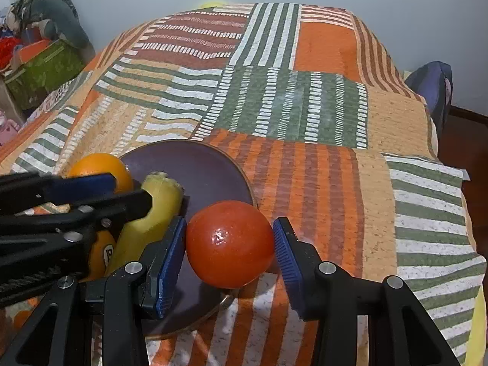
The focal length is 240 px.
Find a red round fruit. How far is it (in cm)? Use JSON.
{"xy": [229, 243], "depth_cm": 10.0}
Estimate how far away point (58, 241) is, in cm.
6.4
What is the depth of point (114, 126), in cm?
30.1
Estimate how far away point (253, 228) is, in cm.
10.5
